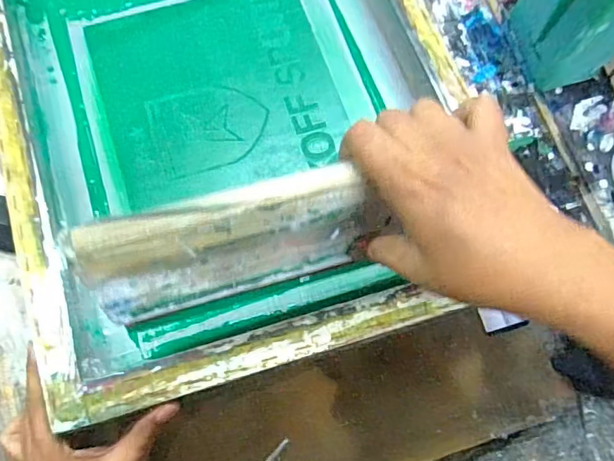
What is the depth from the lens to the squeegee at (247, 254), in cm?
31.5
